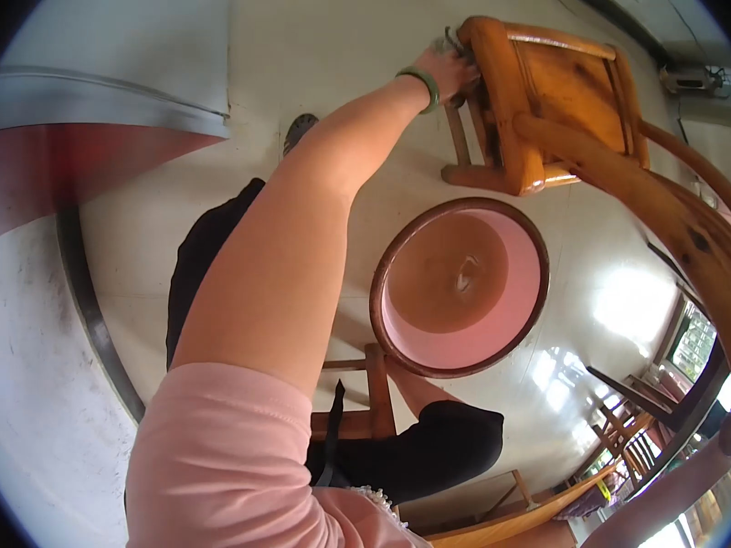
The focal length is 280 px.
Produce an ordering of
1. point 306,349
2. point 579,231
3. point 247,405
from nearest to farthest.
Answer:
point 247,405
point 306,349
point 579,231

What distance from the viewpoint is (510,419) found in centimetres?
98.4

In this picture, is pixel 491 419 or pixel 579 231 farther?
pixel 579 231

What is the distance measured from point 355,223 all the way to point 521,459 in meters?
1.521

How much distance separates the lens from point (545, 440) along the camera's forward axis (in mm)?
1148

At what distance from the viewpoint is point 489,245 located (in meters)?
0.629

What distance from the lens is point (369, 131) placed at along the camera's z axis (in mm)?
210

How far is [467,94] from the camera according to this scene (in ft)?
1.161

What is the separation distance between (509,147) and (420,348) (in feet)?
1.501

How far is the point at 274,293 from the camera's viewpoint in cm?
12.7

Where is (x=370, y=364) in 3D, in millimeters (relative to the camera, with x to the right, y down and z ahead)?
(13, 225, 675)

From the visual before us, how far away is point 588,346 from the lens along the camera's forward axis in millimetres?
824

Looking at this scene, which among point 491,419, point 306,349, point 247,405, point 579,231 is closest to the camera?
point 247,405

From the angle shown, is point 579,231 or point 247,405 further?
point 579,231

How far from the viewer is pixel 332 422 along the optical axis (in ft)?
1.411

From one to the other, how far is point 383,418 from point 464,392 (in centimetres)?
46.8

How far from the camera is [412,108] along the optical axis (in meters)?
0.276

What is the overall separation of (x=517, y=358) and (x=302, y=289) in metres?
0.933

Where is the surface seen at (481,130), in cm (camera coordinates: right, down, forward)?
(18.0, -22.5, 37.1)

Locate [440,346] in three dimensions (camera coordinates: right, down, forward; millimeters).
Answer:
(174, 166, 618)

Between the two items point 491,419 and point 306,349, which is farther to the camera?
point 491,419

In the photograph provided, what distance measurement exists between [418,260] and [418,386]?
29.8 centimetres

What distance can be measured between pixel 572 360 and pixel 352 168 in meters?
2.568
